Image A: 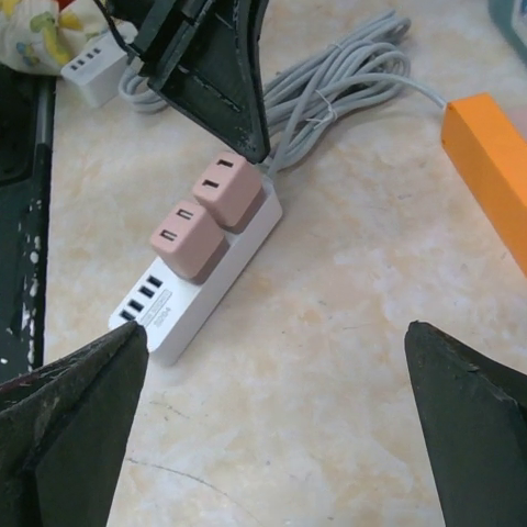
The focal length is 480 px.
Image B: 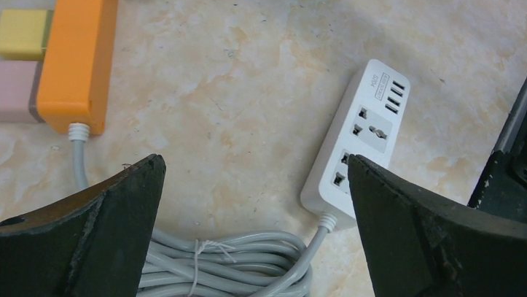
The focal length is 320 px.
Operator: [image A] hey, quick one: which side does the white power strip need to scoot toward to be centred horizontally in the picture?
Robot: Right
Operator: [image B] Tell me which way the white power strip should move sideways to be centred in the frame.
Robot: Left
